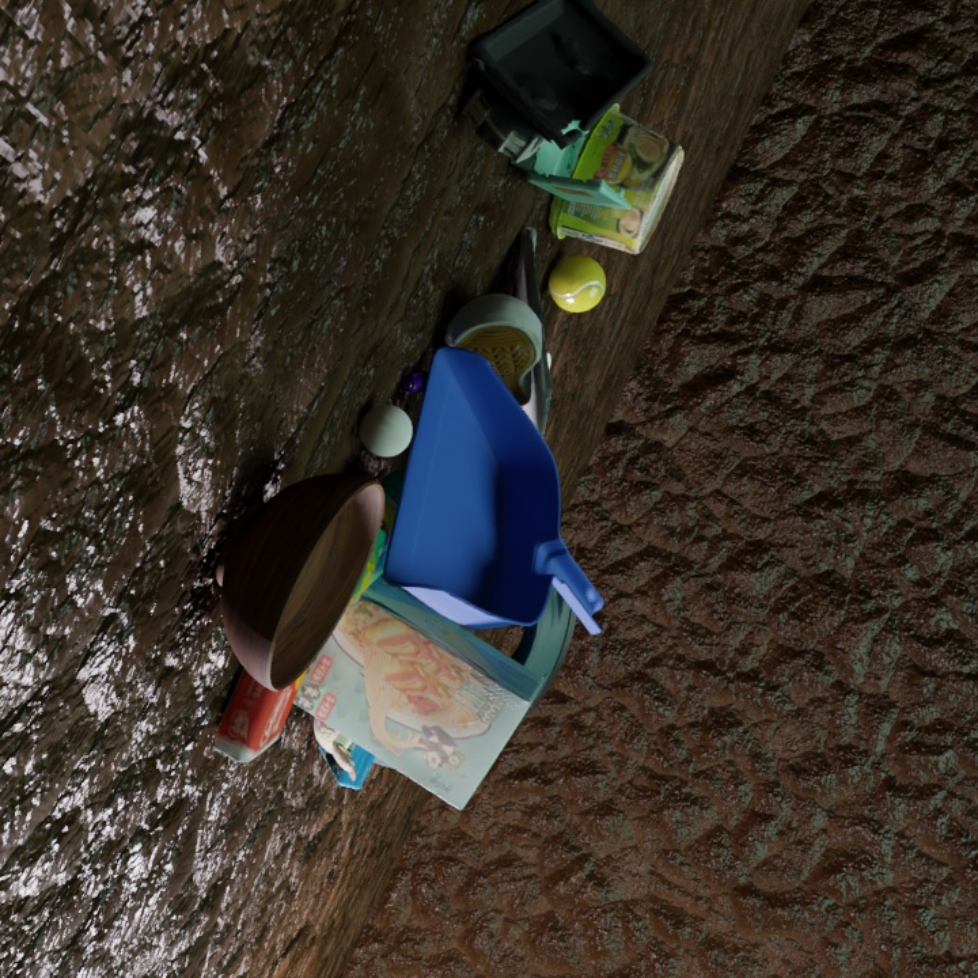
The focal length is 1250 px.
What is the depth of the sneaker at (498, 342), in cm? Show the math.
Edges: (445, 332), (529, 395)
True span across the line of sight ≈ 9.5 cm
Span in pixels = √((529 − 445)² + (395 − 332)²) = 105 px
Depth = focal length × true span / span in pixels = 1250 × 9.5 / 105 = 113.1 cm
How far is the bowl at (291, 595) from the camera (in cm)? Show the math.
Edges: (360, 473), (256, 681)
True span across the line of sight ≈ 14.8 cm
Span in pixels = √((360 − 256)² + (681 − 473)²) = 233 px
Depth = focal length × true span / span in pixels = 1250 × 14.8 / 233 = 79.4 cm
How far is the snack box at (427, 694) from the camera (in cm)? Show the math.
Edges: (312, 665), (511, 735)
True span across the line of sight ≈ 17.6 cm
Span in pixels = √((511 − 312)² + (735 − 665)²) = 211 px
Depth = focal length × true span / span in pixels = 1250 × 17.6 / 211 = 104.3 cm
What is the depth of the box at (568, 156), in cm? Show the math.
Edges: (578, 131), (624, 209)
True span across the line of sight ≈ 8.0 cm
Span in pixels = √((624 − 578)² + (209 − 131)²) = 91 px
Depth = focal length × true span / span in pixels = 1250 × 8.0 / 91 = 109.9 cm
